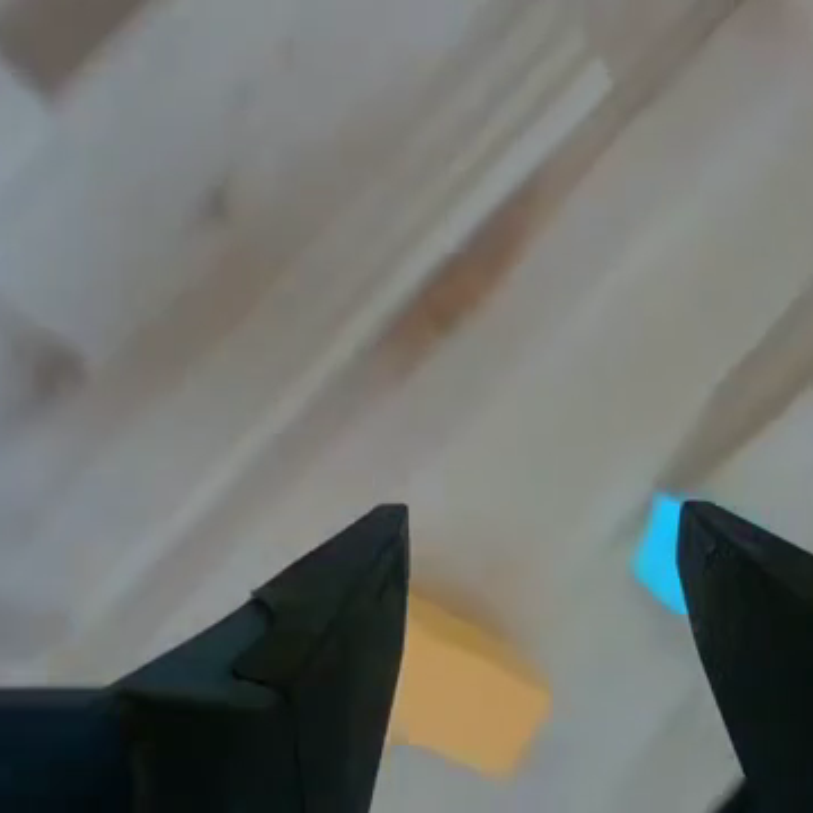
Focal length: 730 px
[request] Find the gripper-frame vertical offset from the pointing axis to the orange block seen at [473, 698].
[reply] Down 86 mm
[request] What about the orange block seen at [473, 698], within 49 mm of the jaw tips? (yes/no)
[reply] No
